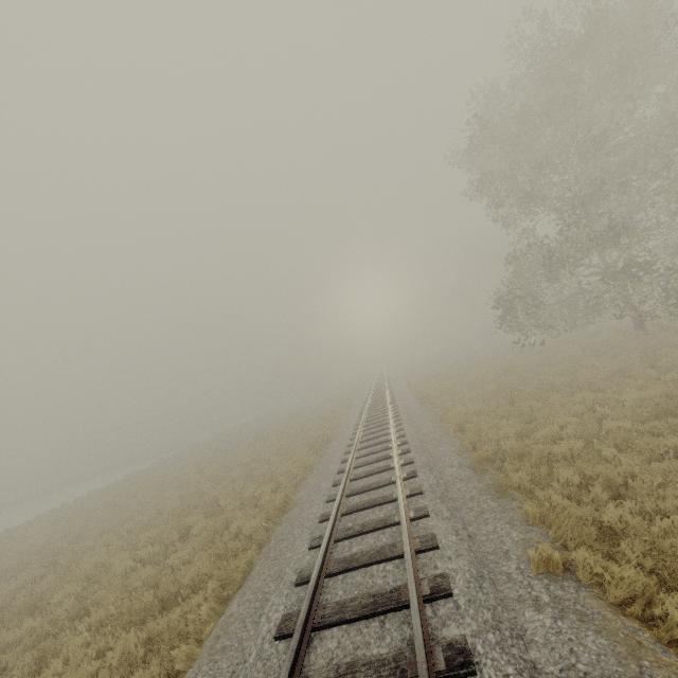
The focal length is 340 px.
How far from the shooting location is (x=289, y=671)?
12.4 feet

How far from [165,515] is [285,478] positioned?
4965mm

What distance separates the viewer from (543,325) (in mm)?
19188

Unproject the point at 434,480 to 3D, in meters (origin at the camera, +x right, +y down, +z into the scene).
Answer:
(2.32, 3.42, 8.20)

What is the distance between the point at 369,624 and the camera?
4.37 m

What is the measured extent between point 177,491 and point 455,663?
18.9 m

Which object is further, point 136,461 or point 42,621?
point 136,461

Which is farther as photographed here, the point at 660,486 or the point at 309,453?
the point at 309,453

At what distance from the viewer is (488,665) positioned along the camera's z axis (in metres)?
3.33

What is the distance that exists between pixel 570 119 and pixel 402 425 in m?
15.5

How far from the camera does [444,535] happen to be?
5.75 metres

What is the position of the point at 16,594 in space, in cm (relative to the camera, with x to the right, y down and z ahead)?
(-1036, 822, 1089)

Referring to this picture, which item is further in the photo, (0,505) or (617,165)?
(0,505)

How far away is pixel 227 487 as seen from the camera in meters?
15.1

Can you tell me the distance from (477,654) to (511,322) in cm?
1826

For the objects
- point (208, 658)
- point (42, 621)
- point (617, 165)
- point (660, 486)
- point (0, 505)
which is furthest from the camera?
point (0, 505)

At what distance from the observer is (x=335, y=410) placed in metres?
29.2

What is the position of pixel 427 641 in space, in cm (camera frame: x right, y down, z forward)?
(98, 334, 374)

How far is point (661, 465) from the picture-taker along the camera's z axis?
6324 millimetres

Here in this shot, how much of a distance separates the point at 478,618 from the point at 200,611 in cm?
538

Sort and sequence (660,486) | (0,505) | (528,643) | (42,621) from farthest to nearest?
(0,505), (42,621), (660,486), (528,643)

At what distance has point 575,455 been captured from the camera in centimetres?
771
